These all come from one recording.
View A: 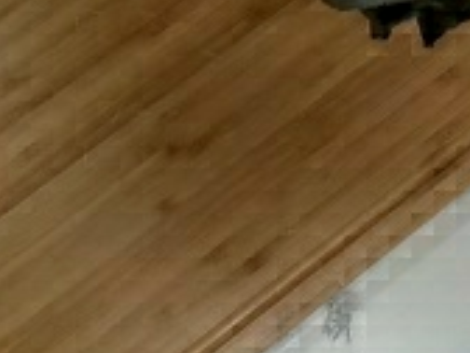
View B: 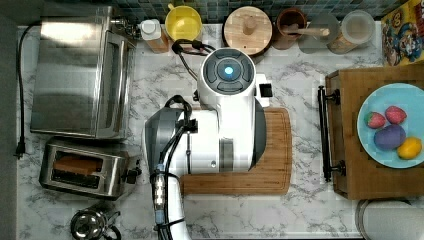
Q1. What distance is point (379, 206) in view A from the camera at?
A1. About 43.9 centimeters.

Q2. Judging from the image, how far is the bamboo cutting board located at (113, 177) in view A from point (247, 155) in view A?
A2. Somewhere around 7.0 centimeters.

